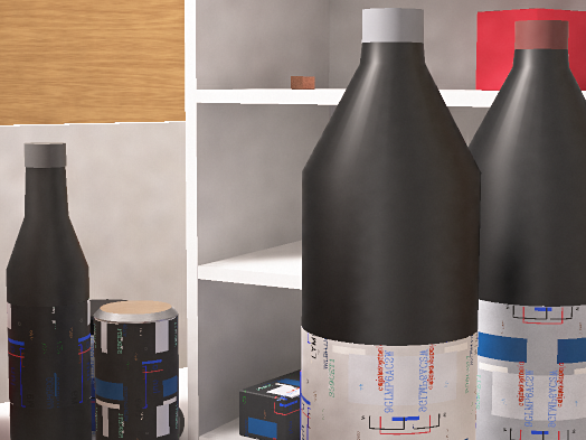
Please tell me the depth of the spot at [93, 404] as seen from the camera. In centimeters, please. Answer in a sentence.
Relative to the camera, the spot at [93, 404] sits at a depth of 88.3 centimetres.

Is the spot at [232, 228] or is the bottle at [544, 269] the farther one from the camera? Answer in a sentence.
Comparing how far the spot at [232, 228] and the bottle at [544, 269] are from the camera, the farther is the spot at [232, 228].

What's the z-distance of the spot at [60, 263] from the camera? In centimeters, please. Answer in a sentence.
Measured from the camera, the spot at [60, 263] is 82.1 centimetres away.

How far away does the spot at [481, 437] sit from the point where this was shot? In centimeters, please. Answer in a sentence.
The spot at [481, 437] lies at roughly 64.1 centimetres from the camera.

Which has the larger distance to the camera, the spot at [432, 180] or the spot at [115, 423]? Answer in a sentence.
Looking at the spot at [432, 180] and the spot at [115, 423], the one further back is the spot at [115, 423].

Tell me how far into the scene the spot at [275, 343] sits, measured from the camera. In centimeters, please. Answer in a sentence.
In this image, the depth of the spot at [275, 343] is roughly 95.4 centimetres.

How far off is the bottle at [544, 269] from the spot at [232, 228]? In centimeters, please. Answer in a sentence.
The segment joining the spot at [232, 228] and the bottle at [544, 269] has a length of 32.7 centimetres.

